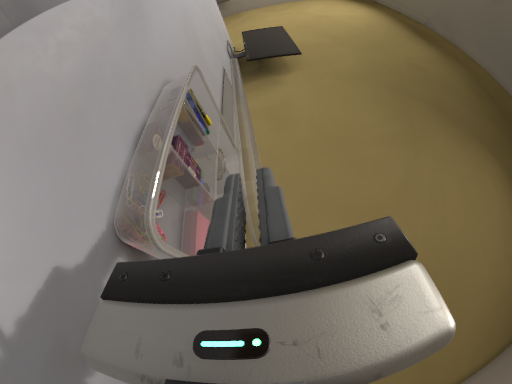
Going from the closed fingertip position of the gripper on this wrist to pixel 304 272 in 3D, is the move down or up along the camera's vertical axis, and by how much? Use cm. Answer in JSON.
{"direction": "down", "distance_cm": 2.9}

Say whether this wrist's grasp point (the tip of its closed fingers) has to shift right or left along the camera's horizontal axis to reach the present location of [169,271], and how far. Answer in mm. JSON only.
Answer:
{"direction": "left", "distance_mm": 26}

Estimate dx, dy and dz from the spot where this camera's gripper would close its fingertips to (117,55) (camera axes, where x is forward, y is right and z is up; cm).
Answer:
(2.5, -16.7, 16.1)

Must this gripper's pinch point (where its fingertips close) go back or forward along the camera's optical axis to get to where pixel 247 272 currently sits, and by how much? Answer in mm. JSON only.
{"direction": "back", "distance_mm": 94}

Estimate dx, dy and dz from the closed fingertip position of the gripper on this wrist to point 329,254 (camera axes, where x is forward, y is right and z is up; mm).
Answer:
(-96, 25, -25)

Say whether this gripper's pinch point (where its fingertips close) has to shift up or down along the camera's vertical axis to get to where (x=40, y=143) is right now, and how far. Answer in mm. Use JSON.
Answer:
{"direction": "up", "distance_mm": 29}

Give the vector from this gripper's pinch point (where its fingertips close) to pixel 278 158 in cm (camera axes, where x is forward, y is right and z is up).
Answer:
(55.4, 8.1, 10.8)

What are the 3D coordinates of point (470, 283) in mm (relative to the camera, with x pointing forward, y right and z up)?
(334, 630, -269)

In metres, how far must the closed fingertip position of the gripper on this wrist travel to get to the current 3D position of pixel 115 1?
0.32

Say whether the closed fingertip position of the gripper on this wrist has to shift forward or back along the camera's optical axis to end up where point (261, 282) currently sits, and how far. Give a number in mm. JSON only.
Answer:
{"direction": "back", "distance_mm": 98}

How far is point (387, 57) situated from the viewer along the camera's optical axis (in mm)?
882

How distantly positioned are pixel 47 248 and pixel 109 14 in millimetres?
277

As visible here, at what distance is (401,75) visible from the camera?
783mm

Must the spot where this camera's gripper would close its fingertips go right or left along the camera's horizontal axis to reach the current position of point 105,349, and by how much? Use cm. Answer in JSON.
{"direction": "left", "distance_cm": 4.1}

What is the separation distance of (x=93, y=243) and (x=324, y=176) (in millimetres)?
615

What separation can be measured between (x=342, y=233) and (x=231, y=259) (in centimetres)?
3.7

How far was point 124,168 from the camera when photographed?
18.9cm

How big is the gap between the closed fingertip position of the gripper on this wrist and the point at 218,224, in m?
0.06

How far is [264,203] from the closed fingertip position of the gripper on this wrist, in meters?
0.05

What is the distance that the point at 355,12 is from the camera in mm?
1383
